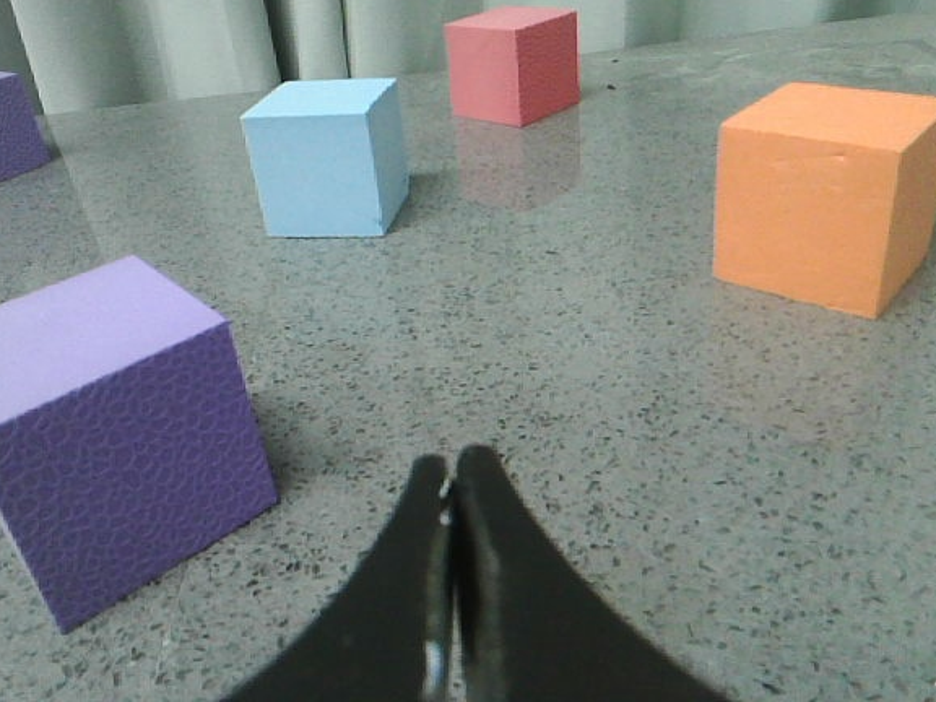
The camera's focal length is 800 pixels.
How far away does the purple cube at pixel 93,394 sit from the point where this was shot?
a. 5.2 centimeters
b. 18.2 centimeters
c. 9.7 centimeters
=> b
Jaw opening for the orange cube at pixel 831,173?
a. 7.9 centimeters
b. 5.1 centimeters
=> a
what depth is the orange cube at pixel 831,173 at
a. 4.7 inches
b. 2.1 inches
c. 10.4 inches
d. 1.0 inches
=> c
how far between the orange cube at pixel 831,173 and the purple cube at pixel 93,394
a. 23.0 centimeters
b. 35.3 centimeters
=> a
